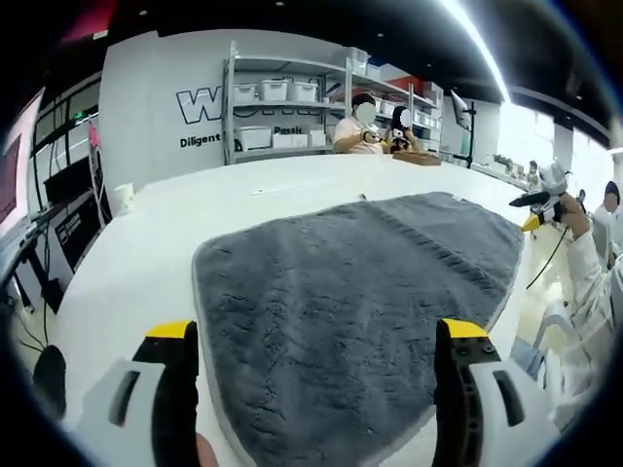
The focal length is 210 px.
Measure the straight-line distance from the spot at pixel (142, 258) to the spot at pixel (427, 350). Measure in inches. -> The straight-line distance between the spot at pixel (142, 258) and the spot at pixel (427, 350) is 15.7 inches.
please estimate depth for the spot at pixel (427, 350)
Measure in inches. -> Along the camera's viewing axis, the spot at pixel (427, 350) is 5.3 inches out.
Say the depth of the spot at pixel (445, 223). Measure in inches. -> From the look of it, the spot at pixel (445, 223) is 14.0 inches from the camera.
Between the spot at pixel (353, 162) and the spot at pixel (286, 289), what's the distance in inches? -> The estimated distance from the spot at pixel (286, 289) to the spot at pixel (353, 162) is 36.4 inches.
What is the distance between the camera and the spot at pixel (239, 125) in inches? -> From the viewpoint of this photo, the spot at pixel (239, 125) is 90.4 inches away.
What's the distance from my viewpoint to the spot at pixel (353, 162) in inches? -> From the viewpoint of this photo, the spot at pixel (353, 162) is 39.3 inches away.
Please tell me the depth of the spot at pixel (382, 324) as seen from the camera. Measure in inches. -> Seen from the camera, the spot at pixel (382, 324) lies at a depth of 6.5 inches.
